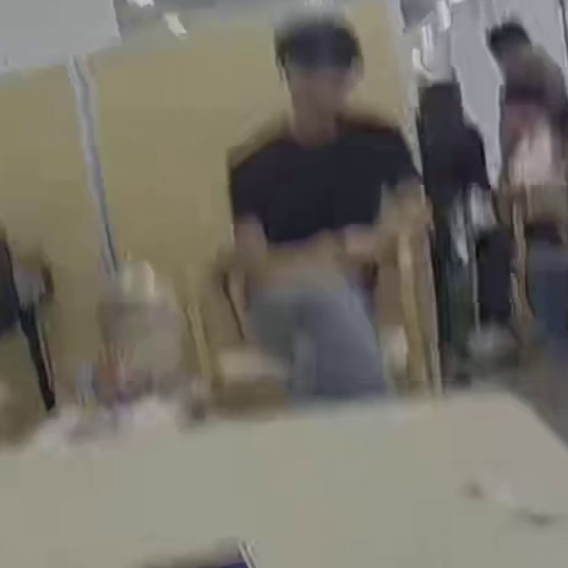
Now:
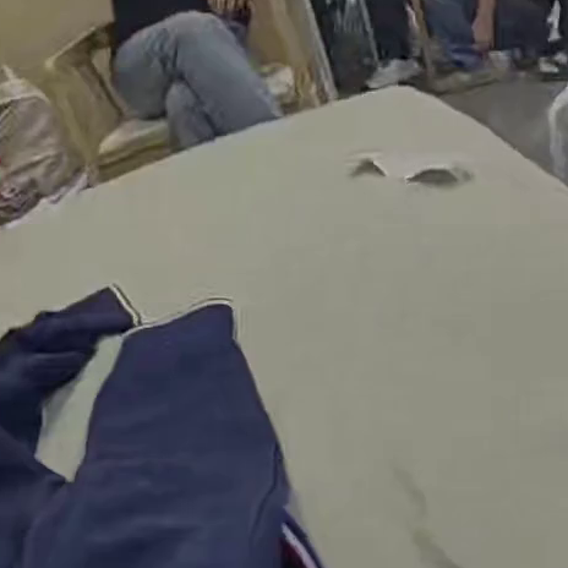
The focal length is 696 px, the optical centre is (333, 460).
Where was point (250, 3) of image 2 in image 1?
[381, 265]
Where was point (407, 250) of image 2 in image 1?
out of view
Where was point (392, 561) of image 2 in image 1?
out of view
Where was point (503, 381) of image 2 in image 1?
out of view
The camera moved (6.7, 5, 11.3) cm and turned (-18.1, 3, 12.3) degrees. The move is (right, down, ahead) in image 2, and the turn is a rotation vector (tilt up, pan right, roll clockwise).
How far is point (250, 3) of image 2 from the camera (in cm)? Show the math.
Same point in image 1: (381, 265)
Lens distortion: too large to triangulate
Depth by eye ≈ 123.0 cm
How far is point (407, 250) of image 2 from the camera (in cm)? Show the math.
Same point in image 1: out of view, so can't triangulate
Depth by eye ≈ 53.5 cm
